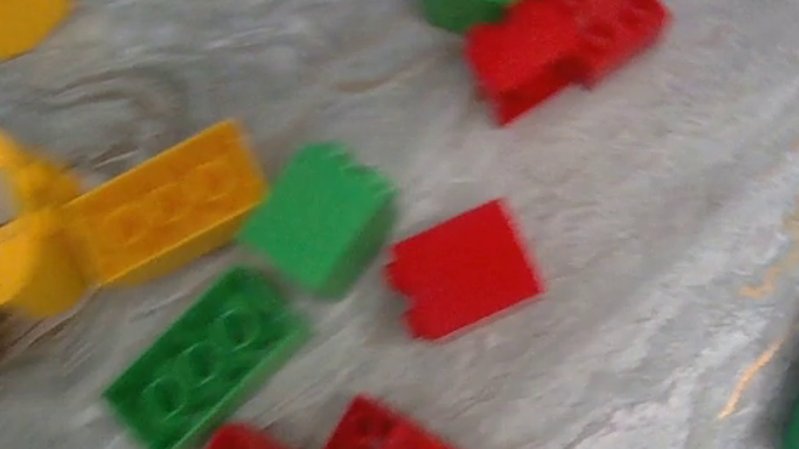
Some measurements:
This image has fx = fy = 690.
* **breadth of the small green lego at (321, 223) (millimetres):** 39
